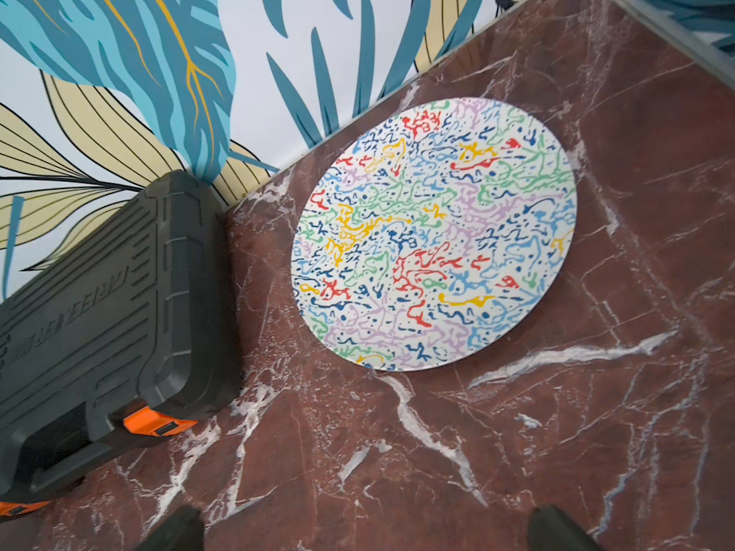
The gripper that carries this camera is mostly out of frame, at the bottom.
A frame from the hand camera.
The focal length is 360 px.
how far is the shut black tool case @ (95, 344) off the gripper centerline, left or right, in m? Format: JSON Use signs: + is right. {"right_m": -0.274}
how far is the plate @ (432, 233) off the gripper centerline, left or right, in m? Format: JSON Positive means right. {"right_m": 0.058}
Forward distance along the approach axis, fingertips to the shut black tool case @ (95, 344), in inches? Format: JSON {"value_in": 9.9}
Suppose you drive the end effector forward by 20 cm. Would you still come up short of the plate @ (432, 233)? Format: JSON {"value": true}
